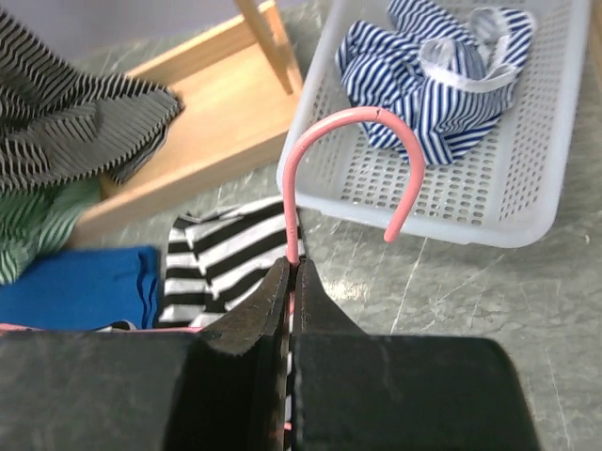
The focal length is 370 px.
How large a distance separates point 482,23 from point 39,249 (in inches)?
27.20

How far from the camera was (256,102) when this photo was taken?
0.567m

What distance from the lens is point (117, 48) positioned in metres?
0.718

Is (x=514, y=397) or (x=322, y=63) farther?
(x=322, y=63)

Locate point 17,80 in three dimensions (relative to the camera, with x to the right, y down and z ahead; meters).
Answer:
(-0.441, -0.218, 0.555)

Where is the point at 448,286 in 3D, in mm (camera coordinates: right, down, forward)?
(157, 70, 414)

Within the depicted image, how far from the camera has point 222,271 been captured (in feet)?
1.573

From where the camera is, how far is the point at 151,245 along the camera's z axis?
550mm

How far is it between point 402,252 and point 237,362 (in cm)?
41.6

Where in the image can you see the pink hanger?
(350, 112)

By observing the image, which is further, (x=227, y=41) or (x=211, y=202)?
(x=227, y=41)

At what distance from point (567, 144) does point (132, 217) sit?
1.824 ft

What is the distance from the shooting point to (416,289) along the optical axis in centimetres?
42.3

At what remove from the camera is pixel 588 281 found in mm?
377

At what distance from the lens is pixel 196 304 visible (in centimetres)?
48.1

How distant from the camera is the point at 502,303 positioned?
0.394 meters

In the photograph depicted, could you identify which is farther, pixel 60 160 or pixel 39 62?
pixel 39 62

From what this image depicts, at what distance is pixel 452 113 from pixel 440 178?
0.090 m
